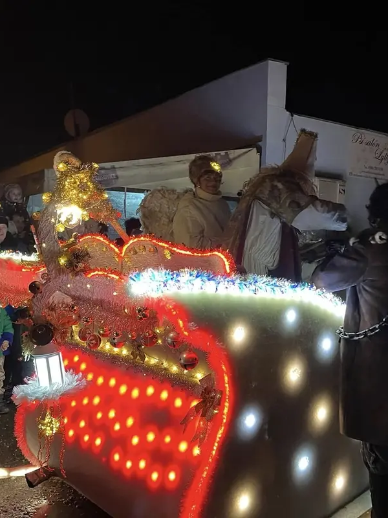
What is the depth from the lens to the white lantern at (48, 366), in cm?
208.4
